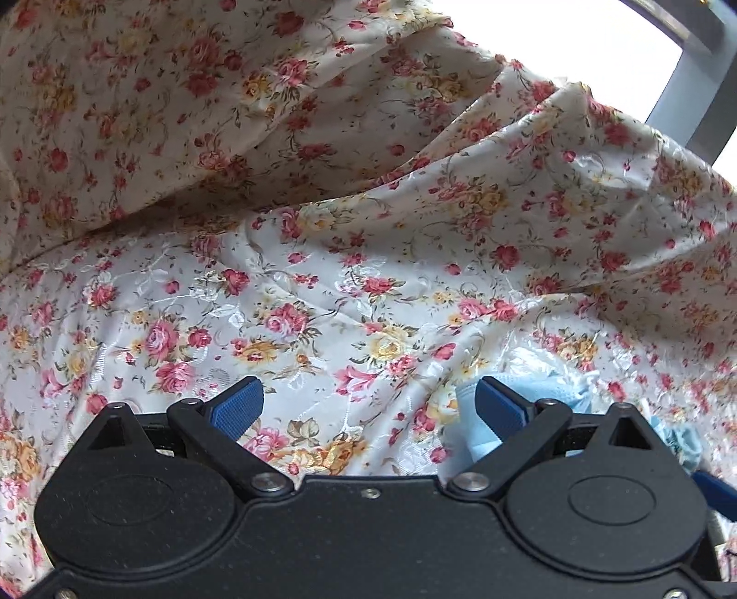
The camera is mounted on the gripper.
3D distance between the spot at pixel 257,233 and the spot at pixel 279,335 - 9.0 centimetres.
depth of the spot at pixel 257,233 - 26.1 centimetres.
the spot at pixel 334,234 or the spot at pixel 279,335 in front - The spot at pixel 279,335.
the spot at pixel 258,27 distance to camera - 19.6 centimetres.
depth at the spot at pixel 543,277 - 30.0 centimetres.
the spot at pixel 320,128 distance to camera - 25.6 centimetres.
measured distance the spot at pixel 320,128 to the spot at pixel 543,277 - 24.2 centimetres.
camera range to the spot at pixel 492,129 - 24.4 centimetres.
